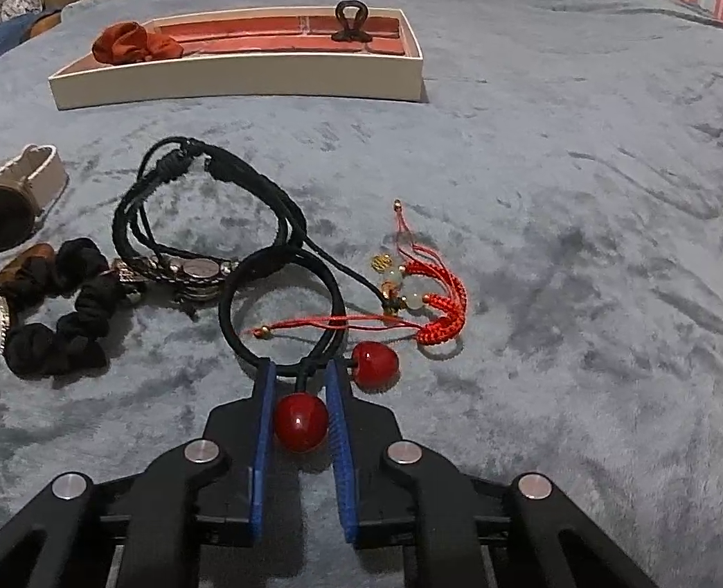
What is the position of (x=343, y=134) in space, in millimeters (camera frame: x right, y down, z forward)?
(-9, -98, 253)

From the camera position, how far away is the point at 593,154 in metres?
0.26

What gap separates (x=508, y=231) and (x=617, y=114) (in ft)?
0.78

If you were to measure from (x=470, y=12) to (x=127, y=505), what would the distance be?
32.13 inches

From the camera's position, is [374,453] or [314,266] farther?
[314,266]

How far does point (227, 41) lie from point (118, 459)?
0.48 metres

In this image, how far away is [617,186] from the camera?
234mm

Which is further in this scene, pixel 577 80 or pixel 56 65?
pixel 56 65

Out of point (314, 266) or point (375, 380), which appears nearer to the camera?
point (375, 380)

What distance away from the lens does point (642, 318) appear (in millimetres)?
169

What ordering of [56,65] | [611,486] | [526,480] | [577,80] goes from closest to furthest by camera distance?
[526,480] → [611,486] → [577,80] → [56,65]

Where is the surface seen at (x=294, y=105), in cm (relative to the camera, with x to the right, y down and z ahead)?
(-4.5, -13.4, 28.2)

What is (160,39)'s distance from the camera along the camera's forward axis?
318mm

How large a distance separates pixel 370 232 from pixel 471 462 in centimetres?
11.0

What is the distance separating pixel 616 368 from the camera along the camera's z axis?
0.15m

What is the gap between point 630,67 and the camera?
15.61 inches

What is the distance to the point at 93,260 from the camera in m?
0.15

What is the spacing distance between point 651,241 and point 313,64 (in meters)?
0.26

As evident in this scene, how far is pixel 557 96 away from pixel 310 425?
1.202 feet

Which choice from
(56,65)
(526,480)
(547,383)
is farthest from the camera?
(56,65)

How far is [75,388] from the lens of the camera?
4.90 inches

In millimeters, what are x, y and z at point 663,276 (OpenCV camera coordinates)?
(163, -6, 187)

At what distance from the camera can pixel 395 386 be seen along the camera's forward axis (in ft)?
0.47
